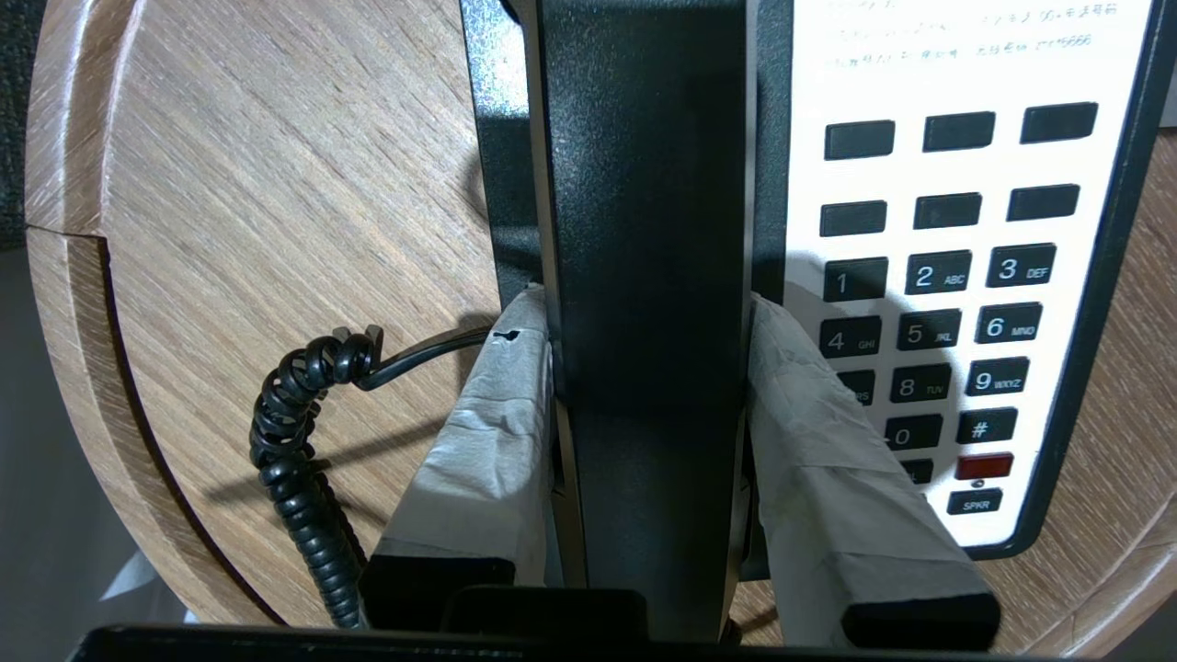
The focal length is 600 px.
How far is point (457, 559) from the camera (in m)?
0.08
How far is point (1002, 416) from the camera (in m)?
0.16
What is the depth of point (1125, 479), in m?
0.20
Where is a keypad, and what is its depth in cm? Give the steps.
Position in the image: (938, 269)
Endpoints: (907, 275), (968, 270)
Apparent size = √((968 - 907)² + (275 - 270)²) = 61 px
Physical size ≈ 1.5 cm
Depth = focal length × physical size / apparent size = 600 × 1.5 / 61 = 14.8 cm
